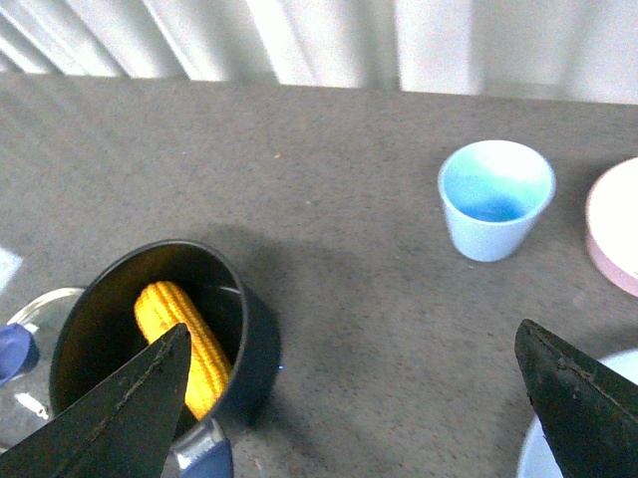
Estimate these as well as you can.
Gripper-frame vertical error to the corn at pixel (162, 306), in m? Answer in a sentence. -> The gripper's vertical error to the corn at pixel (162, 306), expressed in its own frame, is 0.157 m down.
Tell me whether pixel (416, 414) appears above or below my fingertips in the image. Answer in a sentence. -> In the image, pixel (416, 414) is below the fingertips.
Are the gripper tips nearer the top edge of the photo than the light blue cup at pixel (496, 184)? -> No.
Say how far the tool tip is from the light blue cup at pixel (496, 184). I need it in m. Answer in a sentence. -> The separation between the fingertips and the light blue cup at pixel (496, 184) measures 0.271 m.
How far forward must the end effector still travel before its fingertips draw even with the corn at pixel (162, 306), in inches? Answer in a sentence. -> The forward offset of the corn at pixel (162, 306) from the gripper's fingertips along the gripper's axis is 8.0 in.
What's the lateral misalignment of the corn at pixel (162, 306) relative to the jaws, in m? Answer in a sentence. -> The left/right displacement of the corn at pixel (162, 306) relative to the tool tip is 0.149 m left.
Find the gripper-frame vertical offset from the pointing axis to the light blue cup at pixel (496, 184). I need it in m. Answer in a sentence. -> The gripper's vertical error to the light blue cup at pixel (496, 184), expressed in its own frame, is 0.050 m down.
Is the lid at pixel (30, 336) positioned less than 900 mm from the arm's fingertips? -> yes
